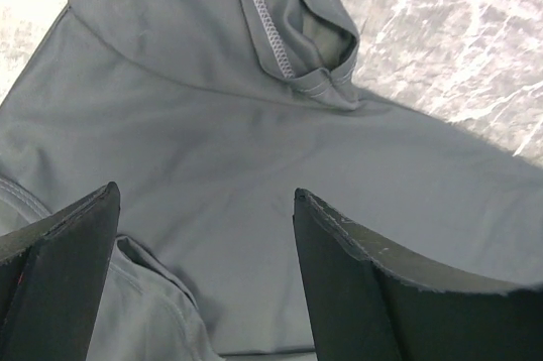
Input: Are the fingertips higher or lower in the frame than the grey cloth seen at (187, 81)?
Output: The fingertips are lower in the frame.
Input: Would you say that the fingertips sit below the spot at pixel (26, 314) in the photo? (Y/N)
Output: N.
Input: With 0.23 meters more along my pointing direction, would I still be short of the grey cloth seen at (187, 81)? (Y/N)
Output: N
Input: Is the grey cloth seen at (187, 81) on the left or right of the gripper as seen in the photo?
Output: Left, that's it.
